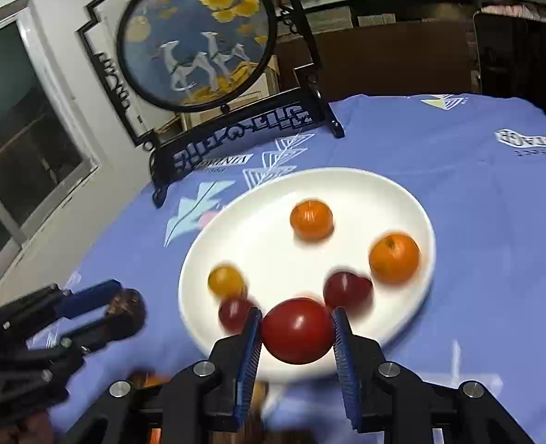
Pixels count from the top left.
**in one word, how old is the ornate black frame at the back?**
unknown

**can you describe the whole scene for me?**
a black gripper is holding a shiny dark red round fruit over a white plate that has a few orange and dark red fruits on it. the plate sits on a blue patterned cloth, with more round items blurred at the bottom edge and another black gripper at the left. behind it there's a round decorative piece in an ornate black frame, and a window off to the left.

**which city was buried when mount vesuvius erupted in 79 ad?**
pompeii was buried, along with nearby towns like herculaneum.

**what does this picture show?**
a gripper holding a dark red round fruit above a white plate of fruit on a blue patterned cloth.

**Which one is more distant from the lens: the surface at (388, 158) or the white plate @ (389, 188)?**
surface at (388, 158)

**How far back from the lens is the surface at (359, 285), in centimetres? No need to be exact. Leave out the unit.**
20

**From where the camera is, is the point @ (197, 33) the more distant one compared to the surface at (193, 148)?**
nope

